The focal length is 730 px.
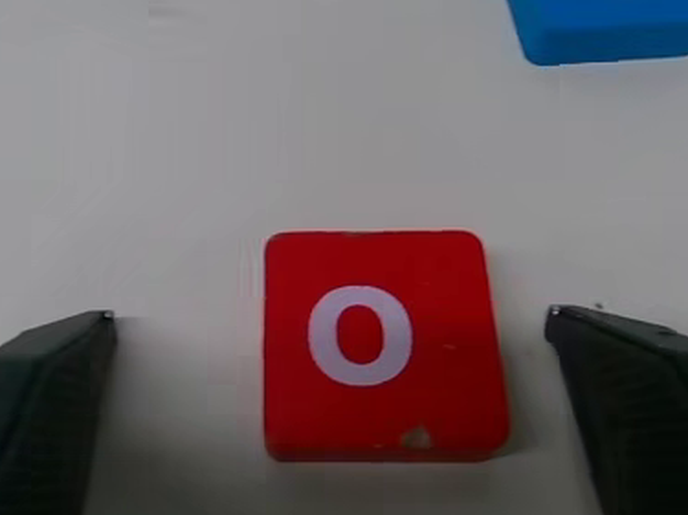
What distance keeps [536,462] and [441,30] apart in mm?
80

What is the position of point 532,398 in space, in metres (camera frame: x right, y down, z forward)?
(0.026, 0.020, 0.105)

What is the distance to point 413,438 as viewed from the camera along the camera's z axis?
90 mm

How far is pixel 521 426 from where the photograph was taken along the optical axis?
103mm

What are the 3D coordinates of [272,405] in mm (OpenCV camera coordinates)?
(-9, 19, 90)

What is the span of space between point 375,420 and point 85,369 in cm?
3.6

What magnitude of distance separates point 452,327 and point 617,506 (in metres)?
0.028

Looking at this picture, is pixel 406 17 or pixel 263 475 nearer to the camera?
pixel 263 475

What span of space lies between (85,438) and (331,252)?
41mm

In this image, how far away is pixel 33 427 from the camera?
0.067 meters

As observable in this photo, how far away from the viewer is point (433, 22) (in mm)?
138

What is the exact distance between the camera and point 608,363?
0.285ft

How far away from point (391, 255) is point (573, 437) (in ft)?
0.115

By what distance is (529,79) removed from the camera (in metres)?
0.134

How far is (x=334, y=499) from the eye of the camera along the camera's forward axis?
0.315 feet

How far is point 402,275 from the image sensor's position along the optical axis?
3.93 inches

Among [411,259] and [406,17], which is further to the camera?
[406,17]

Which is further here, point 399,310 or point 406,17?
point 406,17

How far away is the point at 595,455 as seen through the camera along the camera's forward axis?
89 mm

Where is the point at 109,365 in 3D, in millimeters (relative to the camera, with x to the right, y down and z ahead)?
(-33, 15, 99)

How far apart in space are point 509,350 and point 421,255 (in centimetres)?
2.0
